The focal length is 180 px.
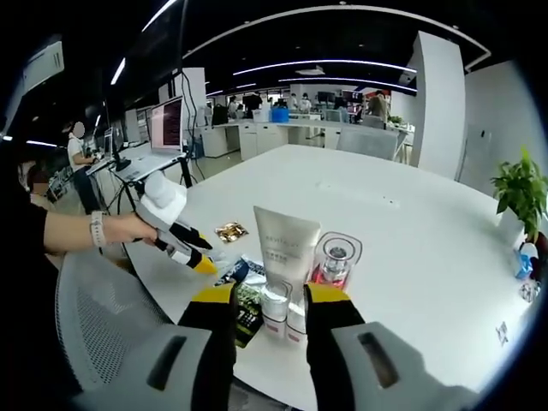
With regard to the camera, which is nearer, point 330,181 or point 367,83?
point 330,181

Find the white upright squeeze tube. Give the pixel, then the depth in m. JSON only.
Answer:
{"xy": [283, 248], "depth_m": 0.155}

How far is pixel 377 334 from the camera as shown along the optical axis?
0.162 ft

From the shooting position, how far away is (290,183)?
0.640 metres

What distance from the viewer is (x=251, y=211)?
494 mm

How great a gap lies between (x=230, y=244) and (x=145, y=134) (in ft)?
16.363

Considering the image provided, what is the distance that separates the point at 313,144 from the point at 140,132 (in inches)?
169.01

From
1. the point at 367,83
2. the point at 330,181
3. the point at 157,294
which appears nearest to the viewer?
the point at 157,294

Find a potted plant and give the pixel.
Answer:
(521, 193)

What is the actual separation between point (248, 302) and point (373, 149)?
1.150 m

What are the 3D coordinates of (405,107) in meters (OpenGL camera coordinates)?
(3.807, 2.811, -3.524)

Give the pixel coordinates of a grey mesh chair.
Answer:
[93,324]

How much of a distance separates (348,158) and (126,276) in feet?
3.454

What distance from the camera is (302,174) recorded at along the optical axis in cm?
71.5

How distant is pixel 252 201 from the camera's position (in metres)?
0.545

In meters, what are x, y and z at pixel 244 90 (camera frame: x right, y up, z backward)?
(-0.906, 3.753, -4.960)

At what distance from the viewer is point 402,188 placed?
57.7cm

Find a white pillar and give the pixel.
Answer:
(441, 104)

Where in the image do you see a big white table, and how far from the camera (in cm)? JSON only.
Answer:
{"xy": [412, 223], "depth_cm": 39.2}

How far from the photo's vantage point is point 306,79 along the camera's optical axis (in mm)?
4637

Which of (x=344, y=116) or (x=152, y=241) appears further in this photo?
(x=344, y=116)

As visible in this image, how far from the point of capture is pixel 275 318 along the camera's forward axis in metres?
0.157
